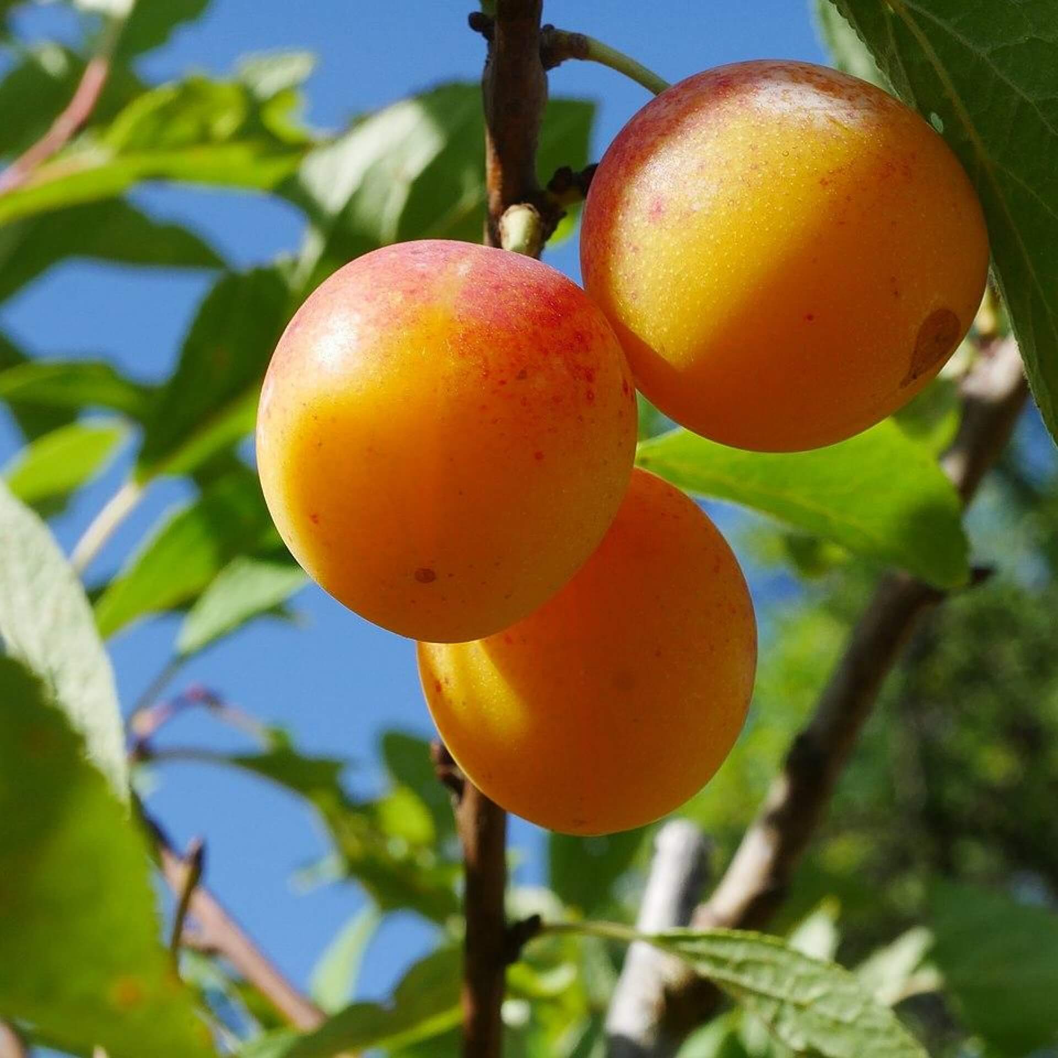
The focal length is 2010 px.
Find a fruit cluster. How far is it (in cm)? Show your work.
Location: (538, 421)
Edge pixels: (421, 675), (881, 93)
Size in the image = √((881 - 421)² + (675 - 93)²) = 742 px
True size ≈ 5.4 cm
Depth = focal length × true size / size in the image = 2010 × 5.4 / 742 = 14.6 cm
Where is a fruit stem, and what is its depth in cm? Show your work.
Location: (595, 54)
Edge pixels: (541, 37), (668, 82)
Size in the image = √((668 - 541)² + (82 - 37)²) = 135 px
True size ≈ 1.1 cm
Depth = focal length × true size / size in the image = 2010 × 1.1 / 135 = 16.4 cm
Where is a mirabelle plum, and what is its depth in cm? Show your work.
Location: (781, 252)
Edge pixels: (590, 188), (971, 318)
Size in the image = √((971 - 590)² + (318 - 188)²) = 403 px
True size ≈ 3.0 cm
Depth = focal length × true size / size in the image = 2010 × 3.0 / 403 = 15.0 cm
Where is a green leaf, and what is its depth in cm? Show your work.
Location: (834, 493)
Edge pixels: (640, 446), (961, 525)
Size in the image = √((961 - 640)² + (525 - 446)²) = 331 px
True size ≈ 3.3 cm
Depth = focal length × true size / size in the image = 2010 × 3.3 / 331 = 20.0 cm
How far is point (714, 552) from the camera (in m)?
0.16
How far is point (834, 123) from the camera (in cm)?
14.8
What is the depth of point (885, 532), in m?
0.20
